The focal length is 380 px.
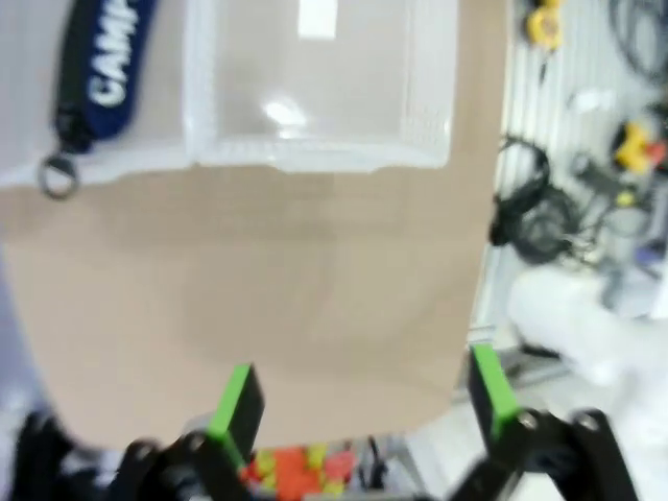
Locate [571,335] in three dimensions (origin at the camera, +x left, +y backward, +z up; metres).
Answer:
(-0.374, -0.514, -0.125)

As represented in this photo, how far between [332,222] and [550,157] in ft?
1.46

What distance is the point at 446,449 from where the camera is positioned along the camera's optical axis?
151.7 cm

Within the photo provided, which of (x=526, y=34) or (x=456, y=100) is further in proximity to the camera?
(x=526, y=34)

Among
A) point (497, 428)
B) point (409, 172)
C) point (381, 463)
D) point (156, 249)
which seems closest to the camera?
point (497, 428)

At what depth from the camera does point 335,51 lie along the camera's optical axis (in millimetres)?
329

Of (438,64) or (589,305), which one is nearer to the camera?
(438,64)

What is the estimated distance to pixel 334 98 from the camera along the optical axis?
346 mm

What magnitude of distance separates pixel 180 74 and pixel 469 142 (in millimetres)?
312

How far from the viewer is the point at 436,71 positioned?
1.001ft

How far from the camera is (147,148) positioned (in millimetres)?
310

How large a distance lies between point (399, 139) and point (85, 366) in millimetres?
466

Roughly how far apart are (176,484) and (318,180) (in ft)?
1.05

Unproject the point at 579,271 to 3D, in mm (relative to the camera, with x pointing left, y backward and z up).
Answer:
(-440, -587, -27)

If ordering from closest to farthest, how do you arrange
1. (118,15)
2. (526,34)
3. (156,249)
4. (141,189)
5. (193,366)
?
(118,15) → (141,189) → (156,249) → (193,366) → (526,34)

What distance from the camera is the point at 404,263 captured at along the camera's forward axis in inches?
17.12

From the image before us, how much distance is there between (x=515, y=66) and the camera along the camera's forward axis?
507 mm

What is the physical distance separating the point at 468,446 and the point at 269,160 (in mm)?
1665

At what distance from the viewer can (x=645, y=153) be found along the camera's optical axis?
534 mm

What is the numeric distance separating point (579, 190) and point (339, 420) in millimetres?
594

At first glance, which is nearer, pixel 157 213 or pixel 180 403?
pixel 157 213

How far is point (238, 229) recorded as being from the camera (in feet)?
1.24

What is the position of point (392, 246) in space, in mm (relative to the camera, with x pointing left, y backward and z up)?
(-64, -423, 11)
